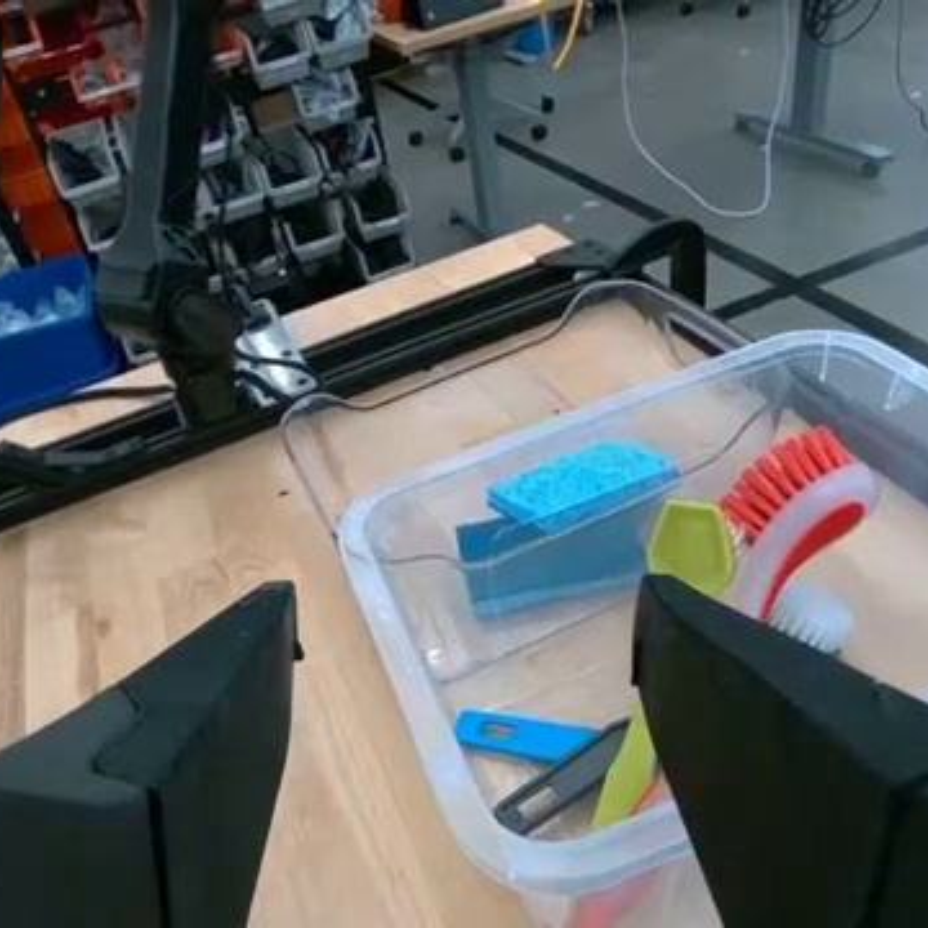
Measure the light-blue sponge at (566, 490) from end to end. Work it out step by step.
Actual size ≈ 8.0 cm
Edges: (505, 514), (659, 455)
Size in pixels = sqrt((659 - 505)^2 + (514 - 455)^2) = 165 px
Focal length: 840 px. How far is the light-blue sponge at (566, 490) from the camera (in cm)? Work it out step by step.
Depth = focal length * actual size / size in pixels = 840 * 8.0 / 165 = 40.7 cm
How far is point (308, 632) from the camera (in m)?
0.510
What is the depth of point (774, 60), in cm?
369.3
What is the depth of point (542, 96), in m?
3.809
